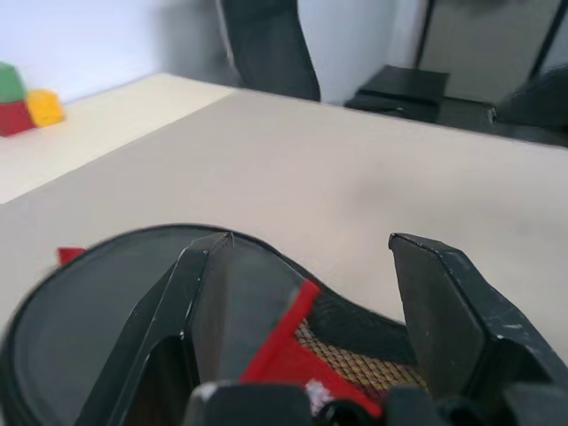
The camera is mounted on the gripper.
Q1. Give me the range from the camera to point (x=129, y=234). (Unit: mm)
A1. Close to 273 millimeters.

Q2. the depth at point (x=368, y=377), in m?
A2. That's 0.186 meters.

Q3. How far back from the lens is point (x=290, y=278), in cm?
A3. 24.3 centimeters.

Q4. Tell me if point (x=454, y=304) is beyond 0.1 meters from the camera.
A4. No

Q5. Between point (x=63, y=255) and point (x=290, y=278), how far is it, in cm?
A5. Just about 17.1 centimeters.

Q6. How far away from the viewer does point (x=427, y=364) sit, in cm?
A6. It's roughly 7.9 centimeters from the lens.

